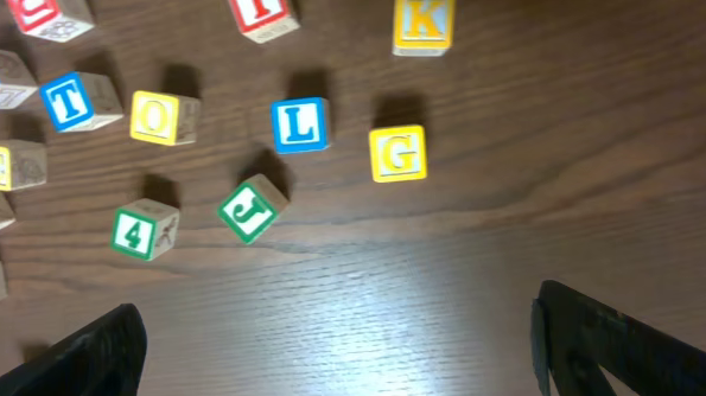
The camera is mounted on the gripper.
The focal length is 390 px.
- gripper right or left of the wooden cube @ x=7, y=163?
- right
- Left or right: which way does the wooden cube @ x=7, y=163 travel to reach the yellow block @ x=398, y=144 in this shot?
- right
